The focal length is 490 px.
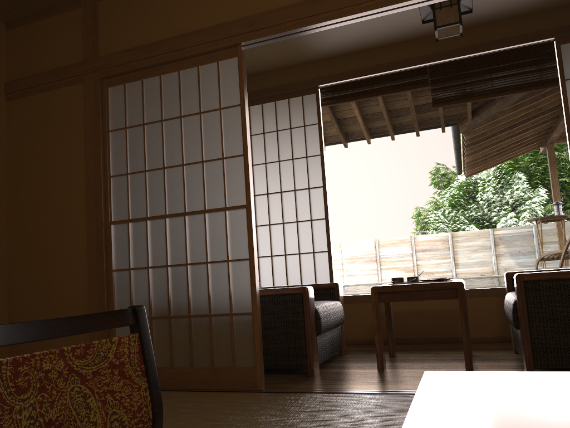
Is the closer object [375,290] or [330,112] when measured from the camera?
[375,290]

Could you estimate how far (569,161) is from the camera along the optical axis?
1464 centimetres

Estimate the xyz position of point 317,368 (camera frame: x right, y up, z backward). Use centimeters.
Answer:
(20, -86, -296)

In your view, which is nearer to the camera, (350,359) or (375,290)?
(375,290)

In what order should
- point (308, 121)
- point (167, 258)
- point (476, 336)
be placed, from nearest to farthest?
point (167, 258) < point (476, 336) < point (308, 121)

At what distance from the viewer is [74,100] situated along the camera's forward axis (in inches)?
127

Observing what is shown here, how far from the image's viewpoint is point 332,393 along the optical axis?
2.46 meters

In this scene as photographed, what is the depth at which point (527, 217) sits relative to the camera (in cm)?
1292

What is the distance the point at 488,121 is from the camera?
226 inches

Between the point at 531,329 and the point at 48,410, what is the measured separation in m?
2.33

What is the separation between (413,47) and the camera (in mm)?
4160

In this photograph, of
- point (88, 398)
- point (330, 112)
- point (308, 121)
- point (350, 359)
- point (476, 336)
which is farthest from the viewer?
point (308, 121)

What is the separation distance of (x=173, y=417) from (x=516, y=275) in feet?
6.03

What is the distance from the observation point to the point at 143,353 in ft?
3.79

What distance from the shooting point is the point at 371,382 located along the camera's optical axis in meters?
2.65

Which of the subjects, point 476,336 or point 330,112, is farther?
point 330,112

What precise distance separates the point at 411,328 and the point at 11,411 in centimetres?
351

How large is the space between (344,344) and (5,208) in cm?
254

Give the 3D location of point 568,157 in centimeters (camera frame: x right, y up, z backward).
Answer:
(847, 198, -1475)

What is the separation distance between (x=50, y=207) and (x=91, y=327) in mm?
2444

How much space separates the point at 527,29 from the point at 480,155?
3.68 metres

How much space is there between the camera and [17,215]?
3319mm

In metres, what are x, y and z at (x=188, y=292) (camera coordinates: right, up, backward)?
(-0.56, -0.40, -2.84)
